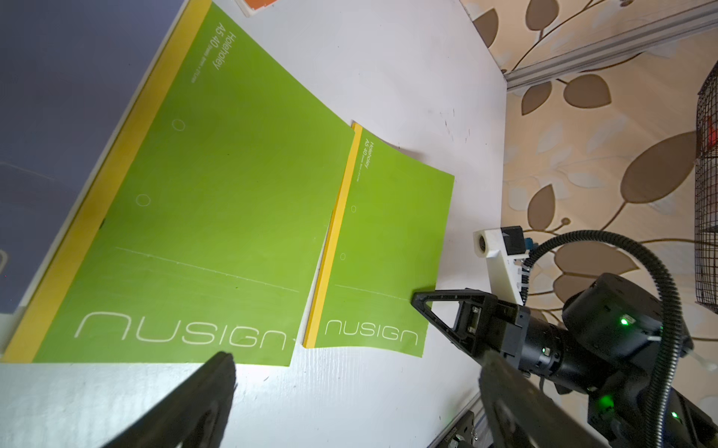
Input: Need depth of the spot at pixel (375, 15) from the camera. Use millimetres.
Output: 283 mm from the camera.
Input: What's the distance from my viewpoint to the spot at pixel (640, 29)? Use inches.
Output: 20.1 in.
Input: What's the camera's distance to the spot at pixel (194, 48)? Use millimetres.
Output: Maybe 159 mm.
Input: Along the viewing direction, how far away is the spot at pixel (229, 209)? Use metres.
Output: 0.177 m, roughly.
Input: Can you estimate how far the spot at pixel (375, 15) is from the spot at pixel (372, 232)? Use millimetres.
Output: Estimated: 230 mm.
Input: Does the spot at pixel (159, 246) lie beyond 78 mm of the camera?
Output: Yes
